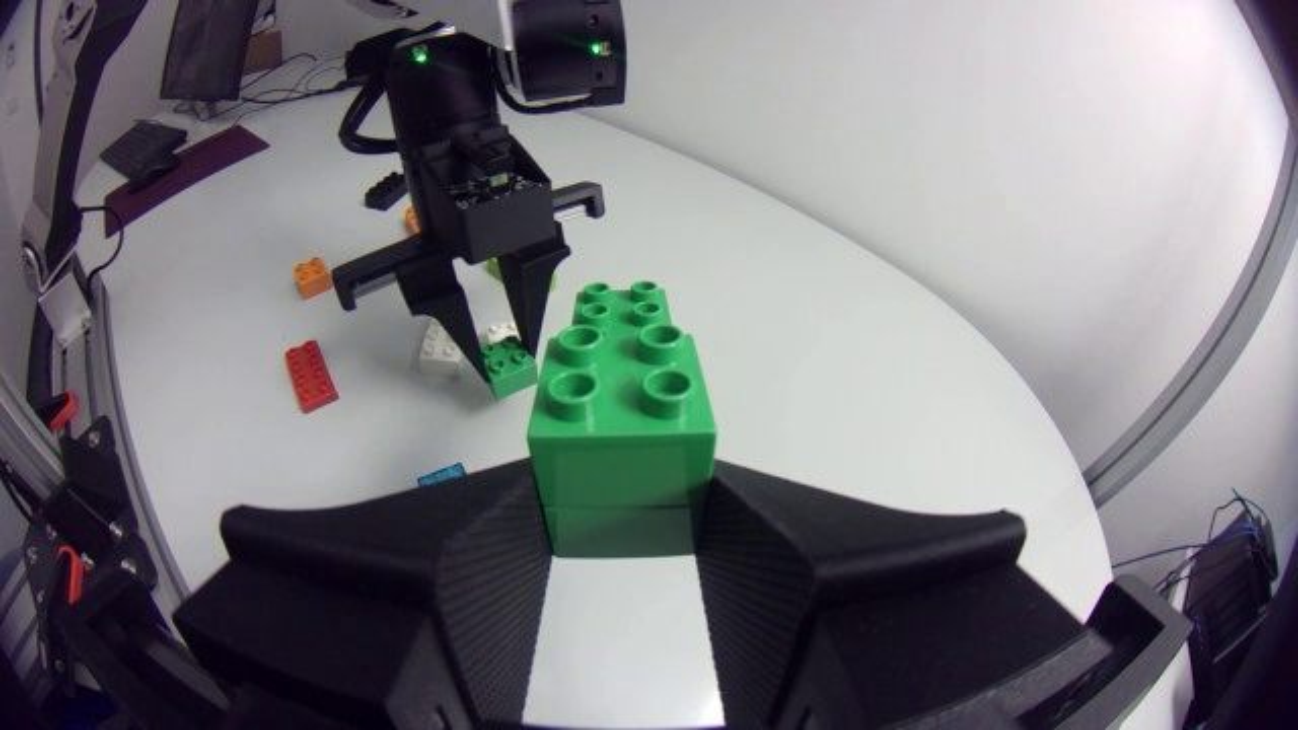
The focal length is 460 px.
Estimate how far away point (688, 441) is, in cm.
7.5
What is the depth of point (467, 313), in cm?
23.9
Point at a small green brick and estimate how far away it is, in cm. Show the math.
Location: (512, 366)
Endpoints: (501, 340), (517, 391)
Apparent span = √((517 - 501)² + (391 - 340)²) = 53 px
Actual span ≈ 3.4 cm
Depth = focal length · actual span / apparent span = 460 · 3.4 / 53 = 29.5 cm
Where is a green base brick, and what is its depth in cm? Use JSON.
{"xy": [593, 530], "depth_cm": 8.6}
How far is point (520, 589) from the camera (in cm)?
6.8
